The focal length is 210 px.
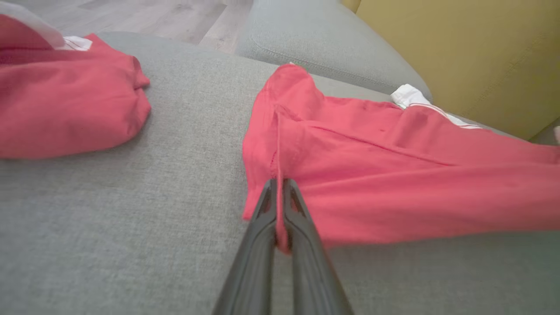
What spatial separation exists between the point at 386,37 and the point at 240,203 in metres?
1.11

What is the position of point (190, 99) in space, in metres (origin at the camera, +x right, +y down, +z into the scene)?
(-0.087, -0.065, 0.207)

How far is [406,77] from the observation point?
1.877 feet

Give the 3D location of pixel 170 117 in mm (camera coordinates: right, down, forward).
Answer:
(-95, -43, 185)

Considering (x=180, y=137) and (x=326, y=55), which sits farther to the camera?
(x=326, y=55)

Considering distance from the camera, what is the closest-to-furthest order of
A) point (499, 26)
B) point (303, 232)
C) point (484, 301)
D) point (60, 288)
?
point (303, 232) → point (60, 288) → point (484, 301) → point (499, 26)

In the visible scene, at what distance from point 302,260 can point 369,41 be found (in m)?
0.79

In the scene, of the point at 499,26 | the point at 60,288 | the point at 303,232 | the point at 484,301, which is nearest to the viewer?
the point at 303,232

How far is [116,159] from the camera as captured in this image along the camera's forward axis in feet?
0.48

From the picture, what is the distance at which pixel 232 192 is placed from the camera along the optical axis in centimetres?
15.0

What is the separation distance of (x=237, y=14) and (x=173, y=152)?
6.770ft

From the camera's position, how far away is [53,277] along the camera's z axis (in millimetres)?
98

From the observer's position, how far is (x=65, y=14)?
1.04 m

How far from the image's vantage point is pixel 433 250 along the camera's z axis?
0.16 meters

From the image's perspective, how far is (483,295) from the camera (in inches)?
5.80

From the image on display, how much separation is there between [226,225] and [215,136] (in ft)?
0.27

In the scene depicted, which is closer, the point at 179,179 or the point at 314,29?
the point at 179,179

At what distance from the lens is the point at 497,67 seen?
49.0cm

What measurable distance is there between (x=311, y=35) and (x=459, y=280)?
1.906 feet

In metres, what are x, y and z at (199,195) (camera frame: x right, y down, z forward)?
(-0.054, 0.019, 0.143)

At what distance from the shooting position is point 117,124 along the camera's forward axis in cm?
12.6

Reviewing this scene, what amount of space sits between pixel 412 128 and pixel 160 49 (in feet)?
1.06

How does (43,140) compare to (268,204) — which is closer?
(268,204)
